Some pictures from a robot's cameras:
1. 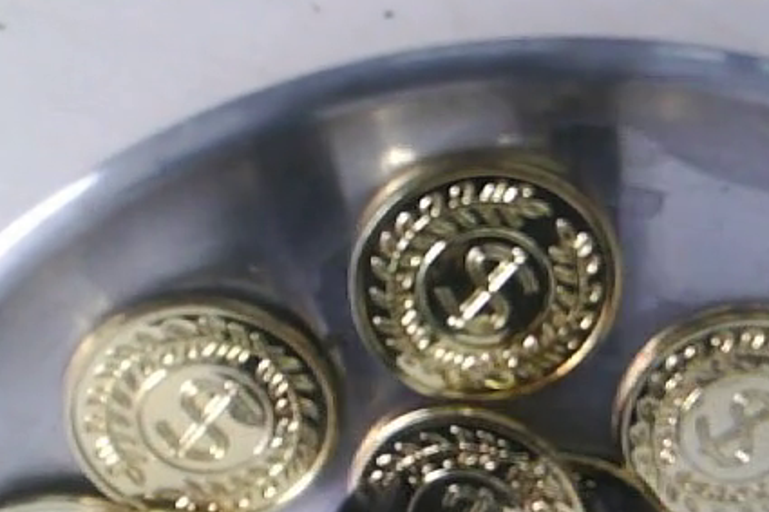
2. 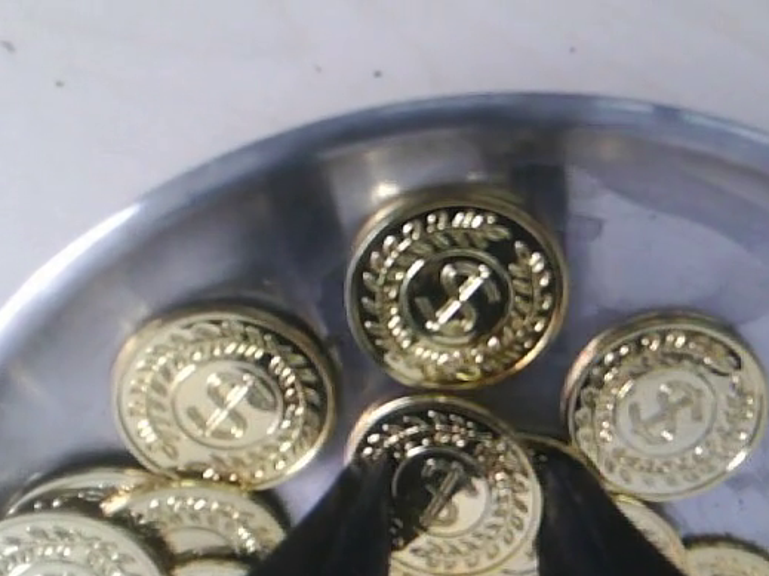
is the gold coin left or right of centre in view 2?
Left.

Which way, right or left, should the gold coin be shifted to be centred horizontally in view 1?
Right.

